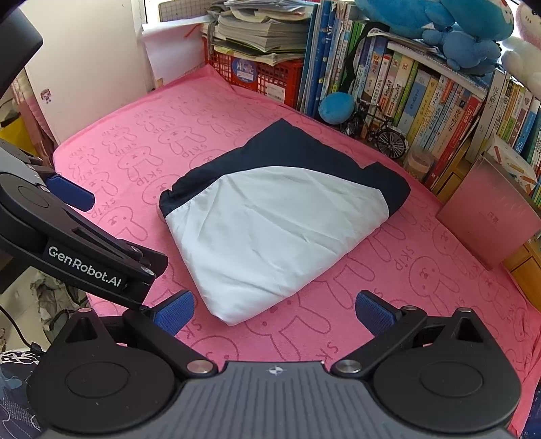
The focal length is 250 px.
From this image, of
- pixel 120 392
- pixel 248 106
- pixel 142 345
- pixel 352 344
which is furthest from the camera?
pixel 248 106

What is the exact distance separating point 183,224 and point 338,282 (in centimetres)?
21.1

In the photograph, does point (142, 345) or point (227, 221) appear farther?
point (227, 221)

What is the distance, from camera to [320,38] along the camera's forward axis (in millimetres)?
396

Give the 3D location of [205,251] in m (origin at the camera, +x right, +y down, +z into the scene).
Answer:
(-0.073, 0.031, 0.273)

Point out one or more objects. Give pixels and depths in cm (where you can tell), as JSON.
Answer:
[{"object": "red crate", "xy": [264, 74]}, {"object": "model bicycle", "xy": [378, 128]}, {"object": "pink rabbit-print towel", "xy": [142, 142], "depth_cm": 47.6}, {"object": "pink box", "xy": [493, 209]}]

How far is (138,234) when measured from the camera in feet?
1.126

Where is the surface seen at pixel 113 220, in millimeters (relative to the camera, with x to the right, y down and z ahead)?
(-263, -7, 360)

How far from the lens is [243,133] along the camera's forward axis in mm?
492

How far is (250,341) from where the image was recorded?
0.856ft

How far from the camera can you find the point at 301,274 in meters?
0.273

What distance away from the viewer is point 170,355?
5.6 centimetres

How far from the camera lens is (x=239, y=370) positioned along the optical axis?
0.052 metres

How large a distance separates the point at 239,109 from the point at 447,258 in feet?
1.768

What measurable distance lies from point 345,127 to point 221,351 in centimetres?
49.4

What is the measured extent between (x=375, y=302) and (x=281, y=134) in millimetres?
388

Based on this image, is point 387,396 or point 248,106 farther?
point 248,106

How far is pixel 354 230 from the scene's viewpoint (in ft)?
1.031
